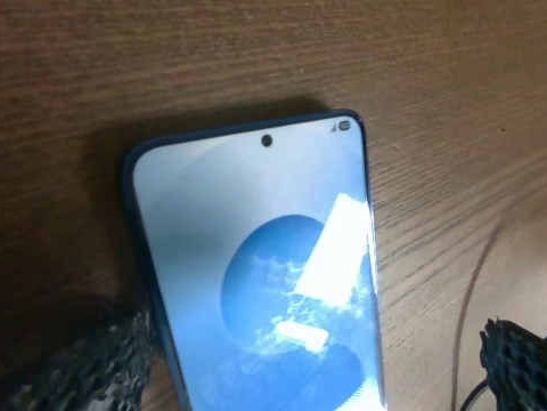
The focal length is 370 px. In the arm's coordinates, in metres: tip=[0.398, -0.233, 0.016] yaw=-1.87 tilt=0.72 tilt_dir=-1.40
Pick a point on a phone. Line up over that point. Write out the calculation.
Phone: pixel (246, 194)
Where the gripper would land: (274, 305)
Offset right in the image: about -0.008 m
Offset up in the image: about 0.034 m
Image right, in the arm's axes = (cos(yaw), sin(yaw)) = (cos(-1.87), sin(-1.87)) = (-0.295, -0.956)
Image up, in the arm's axes = (-sin(yaw), cos(yaw)) = (0.956, -0.295)
Move = offset right * image right + offset up * image up = -0.008 * (-0.295, -0.956) + 0.034 * (0.956, -0.295) = (0.035, -0.002) m
Target = tip + move = (0.398, -0.233) + (0.035, -0.002) = (0.433, -0.235) m
Length of the move = sqrt(0.035^2 + (-0.002)^2) = 0.035 m
Lined up to begin with (within 0.02 m)? 0.035 >= 0.02, so no
